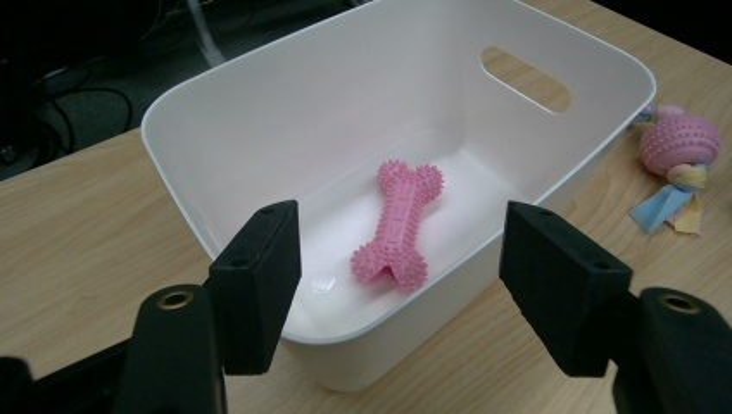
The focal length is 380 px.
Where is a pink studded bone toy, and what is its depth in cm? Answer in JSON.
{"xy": [397, 226], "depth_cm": 29.1}
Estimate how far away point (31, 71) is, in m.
1.442
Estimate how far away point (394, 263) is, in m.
0.276
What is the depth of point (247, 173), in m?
0.285
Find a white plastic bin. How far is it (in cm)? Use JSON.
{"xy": [261, 104], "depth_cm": 25.8}
